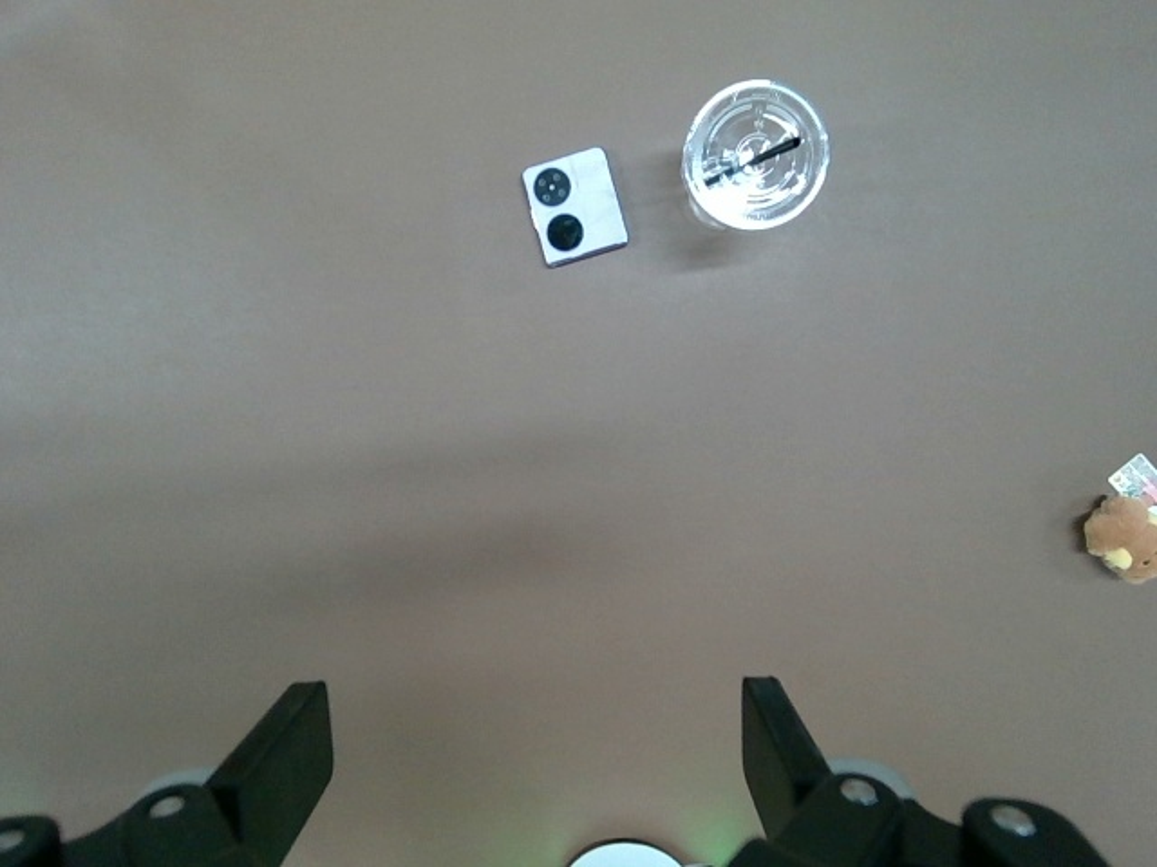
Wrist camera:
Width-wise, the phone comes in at 0.077 metres.
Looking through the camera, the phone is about 0.610 metres away.
